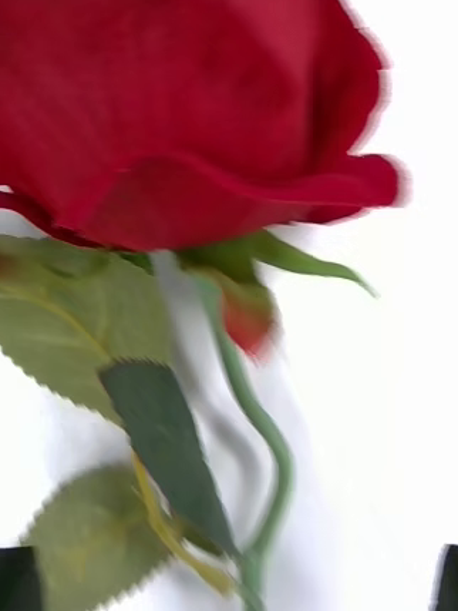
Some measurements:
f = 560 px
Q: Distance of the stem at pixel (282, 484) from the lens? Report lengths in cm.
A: 14.8 cm.
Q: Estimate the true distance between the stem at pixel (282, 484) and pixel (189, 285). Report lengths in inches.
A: 2.3 in.
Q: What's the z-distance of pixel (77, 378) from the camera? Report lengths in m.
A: 0.138 m.
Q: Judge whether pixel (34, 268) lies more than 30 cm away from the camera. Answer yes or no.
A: No.
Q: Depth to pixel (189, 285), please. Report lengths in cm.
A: 13.7 cm.
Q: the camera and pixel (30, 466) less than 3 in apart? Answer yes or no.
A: No.
